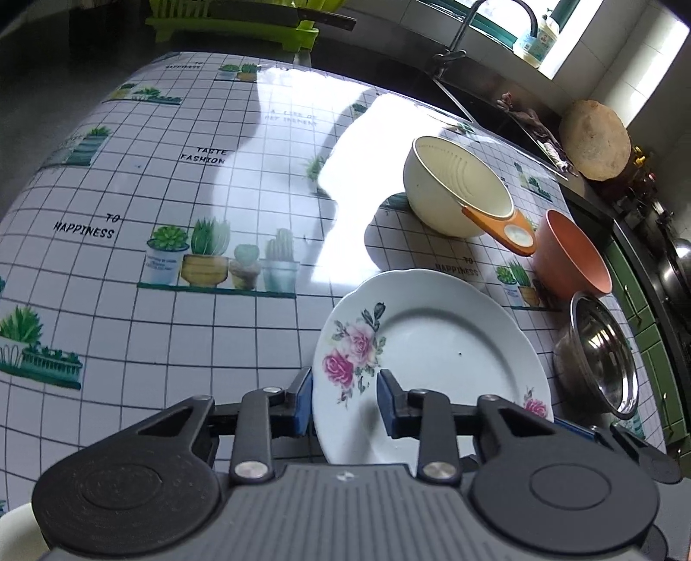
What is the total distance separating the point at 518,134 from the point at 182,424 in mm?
1152

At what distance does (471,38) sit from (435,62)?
19.2cm

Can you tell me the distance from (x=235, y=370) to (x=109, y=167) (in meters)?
0.198

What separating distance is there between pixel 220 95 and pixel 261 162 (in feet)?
0.447

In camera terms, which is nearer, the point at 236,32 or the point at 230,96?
the point at 230,96

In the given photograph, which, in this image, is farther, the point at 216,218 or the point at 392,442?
the point at 216,218

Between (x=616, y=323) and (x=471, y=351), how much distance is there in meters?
0.202

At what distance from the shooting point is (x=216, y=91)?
0.295 metres

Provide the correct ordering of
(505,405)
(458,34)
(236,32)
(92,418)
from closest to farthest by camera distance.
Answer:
(505,405) < (92,418) < (236,32) < (458,34)

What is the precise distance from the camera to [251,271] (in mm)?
199

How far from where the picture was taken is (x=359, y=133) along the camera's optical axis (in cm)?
33.2

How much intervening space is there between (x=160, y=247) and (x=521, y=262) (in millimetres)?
349

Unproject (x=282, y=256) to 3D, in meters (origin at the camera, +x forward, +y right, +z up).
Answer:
(0.214, -0.043, 0.028)

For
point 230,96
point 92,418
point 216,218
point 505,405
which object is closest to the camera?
point 505,405

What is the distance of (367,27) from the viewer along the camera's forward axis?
71.0cm

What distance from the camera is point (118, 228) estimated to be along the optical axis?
0.568ft

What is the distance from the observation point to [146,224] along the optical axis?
0.185 metres

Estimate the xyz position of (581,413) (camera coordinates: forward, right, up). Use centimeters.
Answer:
(23.1, 22.5, -11.1)

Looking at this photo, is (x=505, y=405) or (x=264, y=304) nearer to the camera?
(x=505, y=405)

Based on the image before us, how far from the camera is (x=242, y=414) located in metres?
0.083

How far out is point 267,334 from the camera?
0.591ft

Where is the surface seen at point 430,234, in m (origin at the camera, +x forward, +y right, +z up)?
(0.284, 0.078, 0.058)

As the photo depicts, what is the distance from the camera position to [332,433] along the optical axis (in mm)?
141
